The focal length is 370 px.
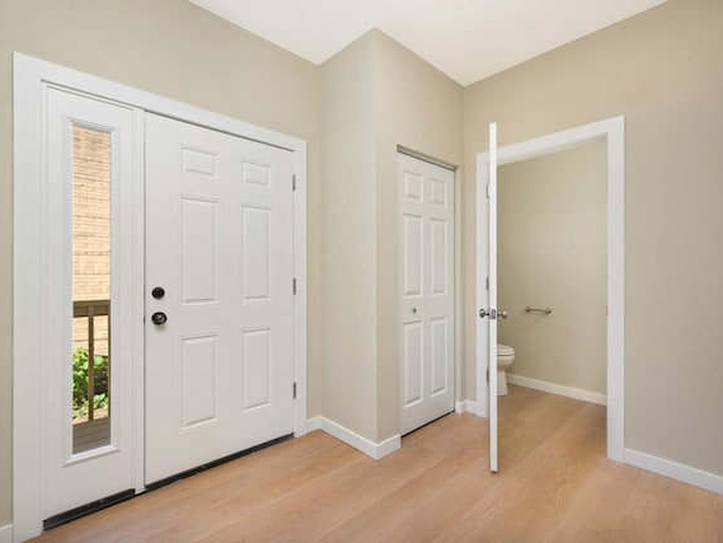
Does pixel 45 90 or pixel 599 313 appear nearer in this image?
pixel 45 90

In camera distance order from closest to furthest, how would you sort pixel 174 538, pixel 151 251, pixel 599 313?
1. pixel 174 538
2. pixel 151 251
3. pixel 599 313

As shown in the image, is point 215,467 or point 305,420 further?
point 305,420

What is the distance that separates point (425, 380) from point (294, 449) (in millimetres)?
1035

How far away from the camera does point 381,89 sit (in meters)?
2.34

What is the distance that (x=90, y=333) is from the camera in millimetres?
1841

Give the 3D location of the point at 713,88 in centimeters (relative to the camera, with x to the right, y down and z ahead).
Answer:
(186, -97, 187)

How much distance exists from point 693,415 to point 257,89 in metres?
3.20

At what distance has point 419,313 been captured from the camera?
8.91 feet

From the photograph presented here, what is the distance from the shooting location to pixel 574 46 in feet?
7.78

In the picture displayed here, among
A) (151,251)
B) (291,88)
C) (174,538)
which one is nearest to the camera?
(174,538)

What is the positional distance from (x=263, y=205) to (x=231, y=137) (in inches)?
17.4

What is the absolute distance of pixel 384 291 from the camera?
2.37m

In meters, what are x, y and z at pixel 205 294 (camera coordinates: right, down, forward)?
(-0.91, 0.13, 2.17)

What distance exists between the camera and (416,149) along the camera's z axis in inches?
102

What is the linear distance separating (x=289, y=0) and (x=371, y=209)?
1253 millimetres

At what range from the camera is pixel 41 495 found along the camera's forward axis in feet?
5.46

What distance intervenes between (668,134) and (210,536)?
311 cm

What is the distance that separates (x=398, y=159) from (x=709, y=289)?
1.93 metres

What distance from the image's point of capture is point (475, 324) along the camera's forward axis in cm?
294

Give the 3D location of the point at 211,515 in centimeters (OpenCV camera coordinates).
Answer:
(-72, 117, 178)

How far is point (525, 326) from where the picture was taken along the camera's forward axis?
3.67 metres

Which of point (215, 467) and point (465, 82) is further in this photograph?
point (465, 82)
